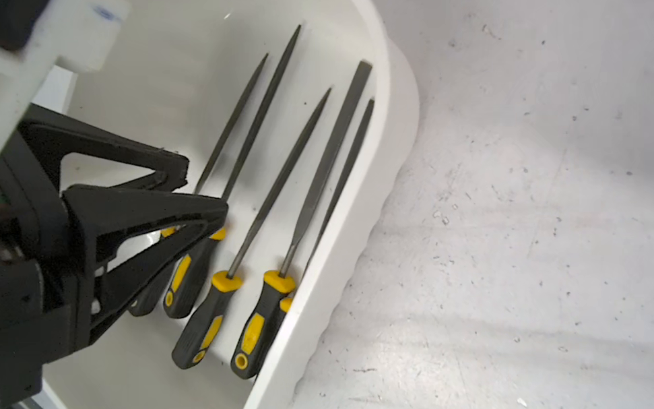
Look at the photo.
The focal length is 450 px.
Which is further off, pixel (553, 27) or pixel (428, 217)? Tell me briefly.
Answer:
The more distant is pixel (428, 217).
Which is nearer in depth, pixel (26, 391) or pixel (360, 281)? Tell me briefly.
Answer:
Closer: pixel (26, 391)
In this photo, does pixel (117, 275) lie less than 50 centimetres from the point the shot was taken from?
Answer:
yes
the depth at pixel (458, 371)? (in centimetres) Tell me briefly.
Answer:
Close to 21.7 centimetres.
